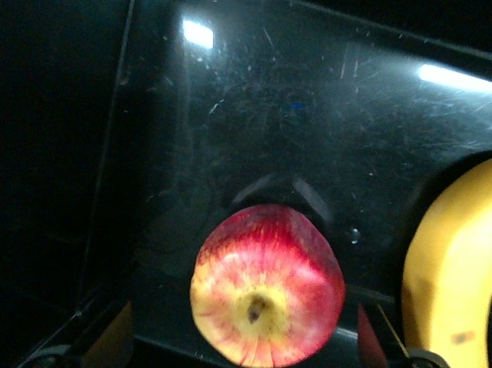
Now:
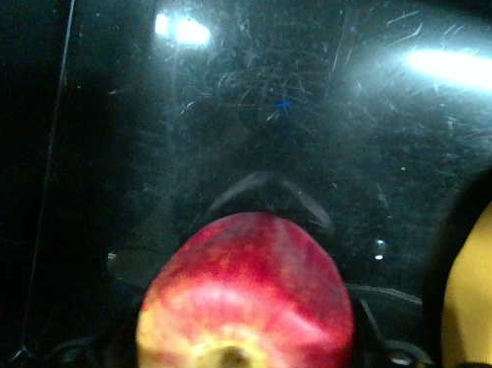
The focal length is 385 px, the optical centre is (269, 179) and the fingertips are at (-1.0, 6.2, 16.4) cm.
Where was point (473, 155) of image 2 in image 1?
[424, 164]
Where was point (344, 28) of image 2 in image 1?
[324, 69]
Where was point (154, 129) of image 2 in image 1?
[181, 143]
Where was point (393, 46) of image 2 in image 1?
[362, 83]
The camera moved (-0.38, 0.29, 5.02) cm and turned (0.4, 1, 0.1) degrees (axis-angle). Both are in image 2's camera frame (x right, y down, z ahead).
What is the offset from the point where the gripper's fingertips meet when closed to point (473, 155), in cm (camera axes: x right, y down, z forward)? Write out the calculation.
Match in image 1: (424, 164)
Lens distortion: small
Corrected for the turn = (424, 164) rotated by (-0.4, -1, -0.1) degrees = (416, 167)
Parallax in x = 416 - 473 = -57 px
Pixels from centre = 416 - 269 = 147 px
Depth = (focal length * move right - pixels from centre * move ahead) / parallax = (385 * (-0.38) - 147 * 5.02) / (-57) = (-146.3 - 737.94) / (-57) = -884.24 / (-57) = 15.5 cm
Right of the camera = (x - centre x) * depth / focal length = (473 - 269) * 15.5 / 385 = 8.2 cm
Down from the camera = (y - centre y) * depth / focal length = (155 - 179) * 15.5 / 385 = -1.0 cm
From the fingertips = (right, down, depth) - fingertips = (8.2, -1.0, 15.5) - (-1.0, 6.2, 16.4) = (9.2, -7.2, -0.9) cm
If I closed now, would that point be between the fingertips? no
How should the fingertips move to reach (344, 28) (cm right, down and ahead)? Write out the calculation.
Match in image 1: (324, 69)
Lens distortion: small
Corrected for the turn = (324, 69) rotated by (-0.4, -1, -0.1) degrees = (317, 72)
Parallax in y = 72 - 28 = 44 px
Pixels from centre = 72 - 179 = -107 px
Depth = (focal length * move down - pixels from centre * move ahead) / parallax = (385 * 0.29 - (-107) * 5.02) / 44 = (111.65 - (-537.14)) / 44 = 648.79 / 44 = 14.7 cm
Right of the camera = (x - centre x) * depth / focal length = (344 - 269) * 14.7 / 385 = 2.9 cm
Down from the camera = (y - centre y) * depth / focal length = (28 - 179) * 14.7 / 385 = -5.8 cm
From the fingertips = (right, down, depth) - fingertips = (2.9, -5.8, 14.7) - (-1.0, 6.2, 16.4) = (3.9, -12.0, -1.7) cm
If I closed now, would that point be between the fingertips? no
